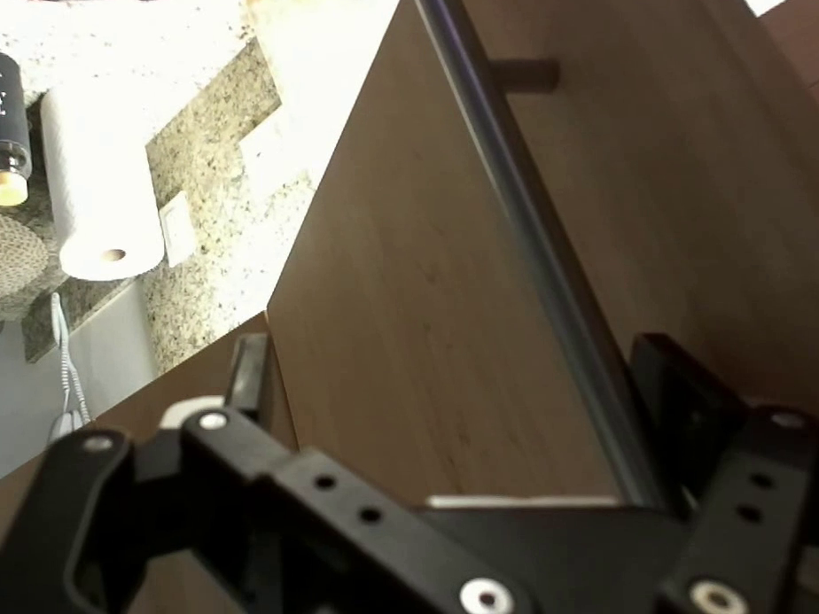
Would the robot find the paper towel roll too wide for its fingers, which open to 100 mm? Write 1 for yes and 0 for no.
1

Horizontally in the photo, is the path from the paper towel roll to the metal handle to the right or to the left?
right

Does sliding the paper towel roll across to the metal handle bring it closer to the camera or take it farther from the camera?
closer

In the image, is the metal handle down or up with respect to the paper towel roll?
down

